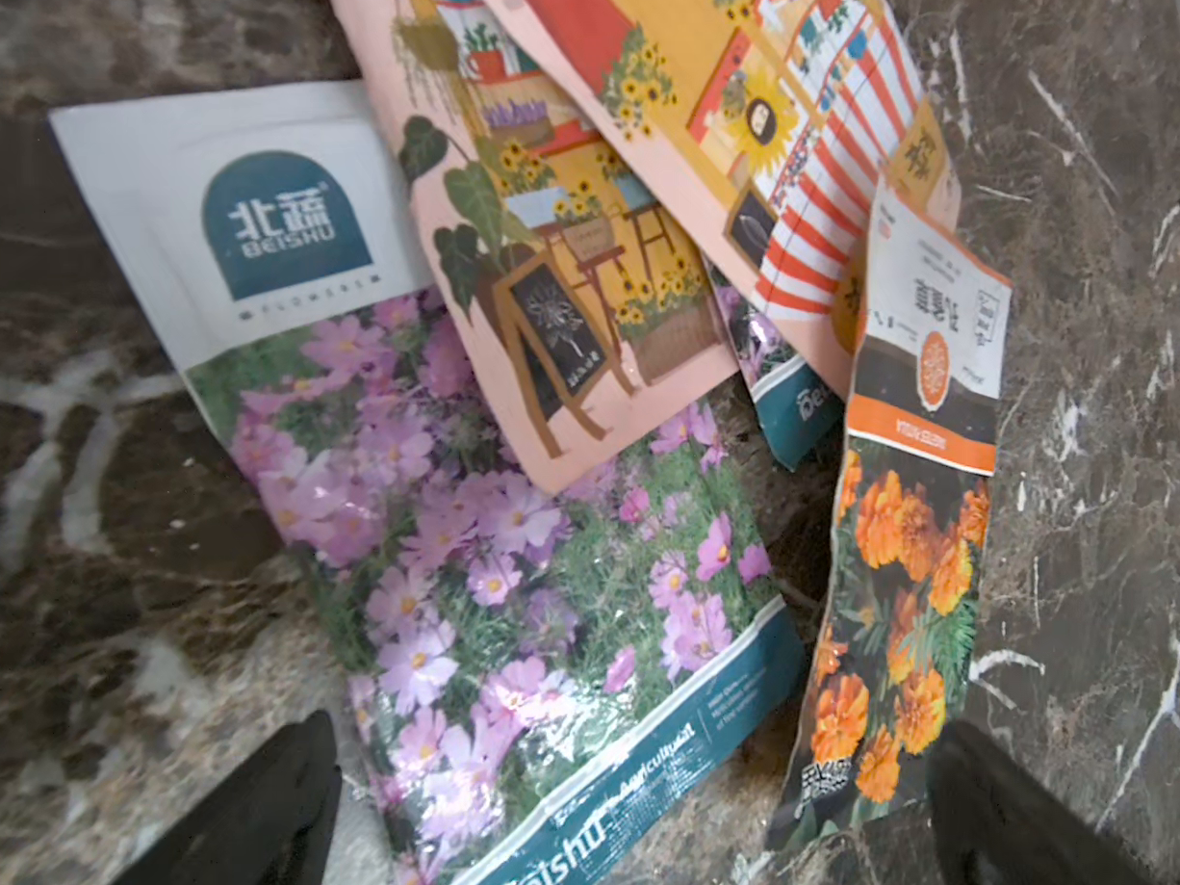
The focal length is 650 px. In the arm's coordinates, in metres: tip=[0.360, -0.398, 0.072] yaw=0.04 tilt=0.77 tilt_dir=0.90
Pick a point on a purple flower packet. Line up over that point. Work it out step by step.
Purple flower packet: pixel (486, 579)
Spot straight below the gripper: (501, 668)
Gap right in the picture ≈ -0.003 m
Gap up in the picture ≈ 0.017 m
Picture right, in the arm's axes = (cos(yaw), sin(yaw)) = (cos(0.04), sin(0.04)) = (0.999, 0.040)
Picture up, in the arm's axes = (-sin(yaw), cos(yaw)) = (-0.040, 0.999)
Move = gap right × picture right + gap up × picture up = -0.003 × (0.999, 0.040) + 0.017 × (-0.040, 0.999) = (-0.004, 0.017) m
Goal = tip + move = (0.360, -0.398) + (-0.004, 0.017) = (0.356, -0.381) m
Length of the move = √((-0.004)² + 0.017²) = 0.017 m
Lined up to begin with (within 0.02 m)? 0.017 < 0.02, so yes
